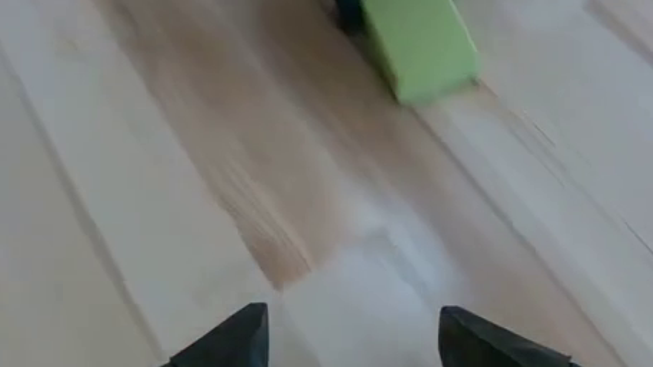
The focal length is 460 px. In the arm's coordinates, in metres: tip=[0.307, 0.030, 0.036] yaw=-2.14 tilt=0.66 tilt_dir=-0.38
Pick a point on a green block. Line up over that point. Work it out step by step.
Green block: pixel (418, 40)
Where the gripper would land: (365, 340)
Error right in the image: about 0.024 m
Error up in the image: about 0.107 m
Image right, in the arm's axes = (cos(yaw), sin(yaw)) = (cos(-2.14), sin(-2.14)) = (-0.539, -0.842)
Image up, in the arm's axes = (-sin(yaw), cos(yaw)) = (0.842, -0.539)
Move = error right * image right + error up * image up = 0.024 * (-0.539, -0.842) + 0.107 * (0.842, -0.539) = (0.077, -0.078) m
New position = tip + move = (0.307, 0.030) + (0.077, -0.078) = (0.384, -0.048) m
Distance to move = sqrt(0.077^2 + (-0.078)^2) = 0.110 m
Lined up before moving (within 0.02 m)? 0.110 >= 0.02, so no
